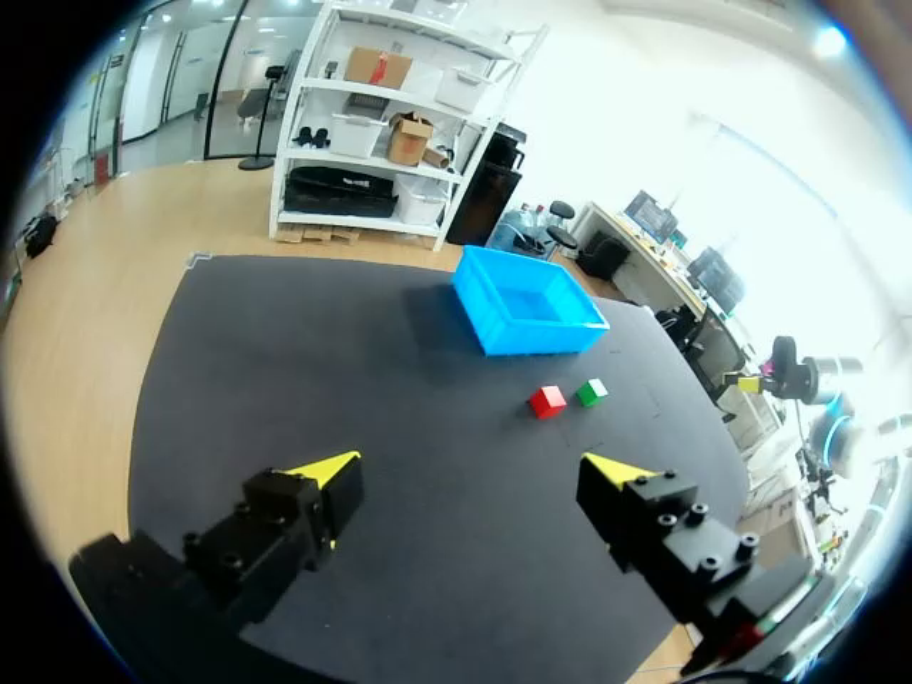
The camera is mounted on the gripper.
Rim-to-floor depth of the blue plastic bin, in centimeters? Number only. 6.7
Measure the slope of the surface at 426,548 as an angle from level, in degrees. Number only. 0
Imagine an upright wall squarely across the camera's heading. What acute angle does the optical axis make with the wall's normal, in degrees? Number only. 42
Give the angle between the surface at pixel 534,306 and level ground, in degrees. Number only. 1
